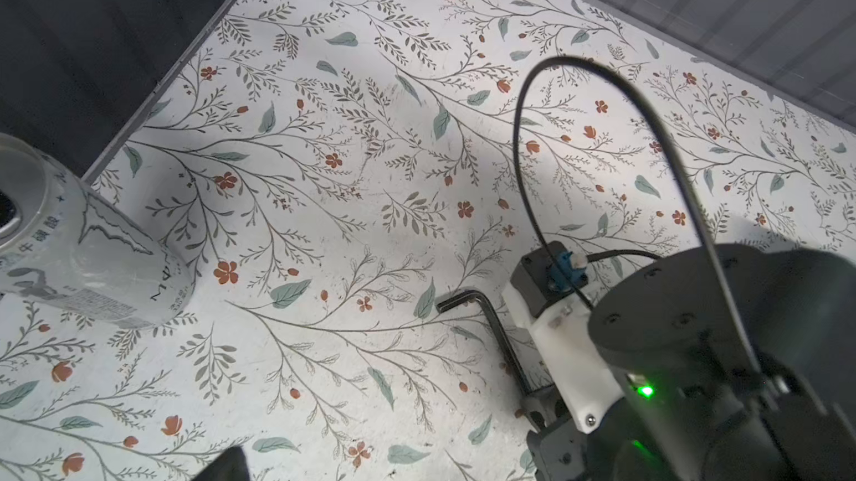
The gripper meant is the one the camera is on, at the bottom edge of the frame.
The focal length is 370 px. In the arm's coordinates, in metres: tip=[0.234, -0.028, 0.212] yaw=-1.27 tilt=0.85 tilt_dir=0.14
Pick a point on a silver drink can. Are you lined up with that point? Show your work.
Silver drink can: pixel (31, 243)
Spot straight below the gripper: (379, 430)
Offset right in the picture ≈ -0.150 m
Offset up in the picture ≈ 0.072 m
Picture right, in the arm's axes = (cos(yaw), sin(yaw)) = (cos(-1.27), sin(-1.27)) = (0.296, -0.955)
Picture up, in the arm's axes = (-sin(yaw), cos(yaw)) = (0.955, 0.296)
Move = offset right × picture right + offset up × picture up = -0.150 × (0.296, -0.955) + 0.072 × (0.955, 0.296) = (0.024, 0.165) m
Goal = tip + move = (0.234, -0.028) + (0.024, 0.165) = (0.258, 0.137) m
Length of the move = √(0.024² + 0.165²) = 0.167 m
Lined up (within 0.02 m)? 0.167 ≥ 0.02, so no
